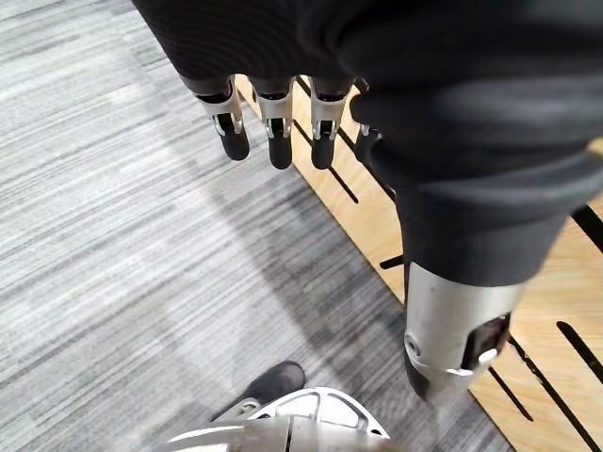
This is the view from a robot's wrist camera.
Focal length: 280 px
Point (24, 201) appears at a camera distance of 21.6 in.
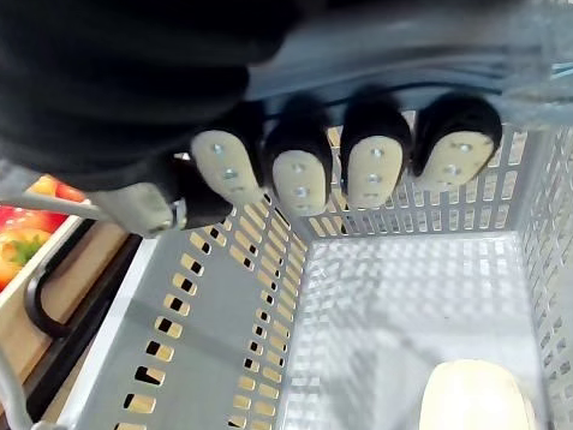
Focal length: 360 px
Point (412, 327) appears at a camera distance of 12.5 in.
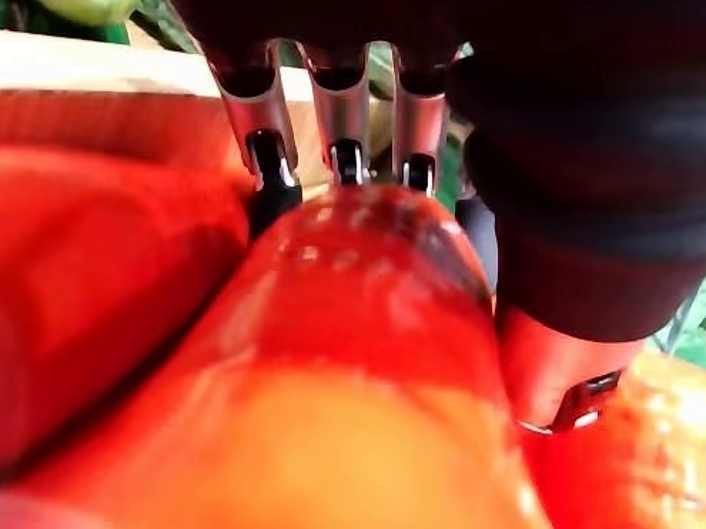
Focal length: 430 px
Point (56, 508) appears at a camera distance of 2.4 in.
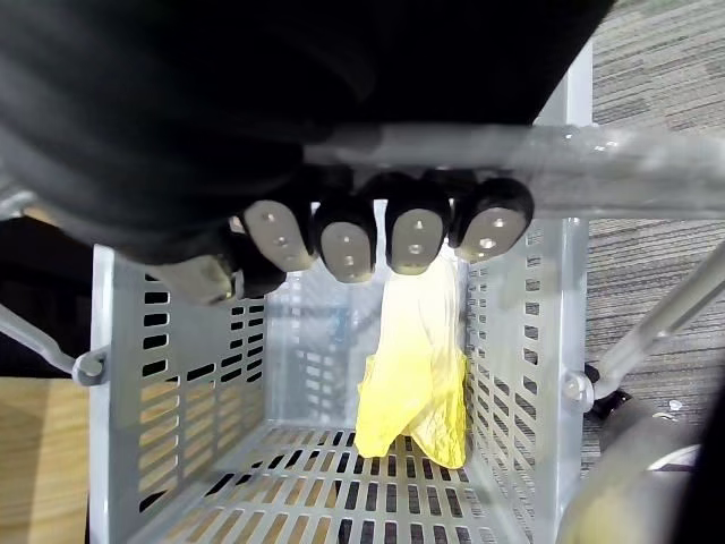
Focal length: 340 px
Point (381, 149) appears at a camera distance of 2.9 in.
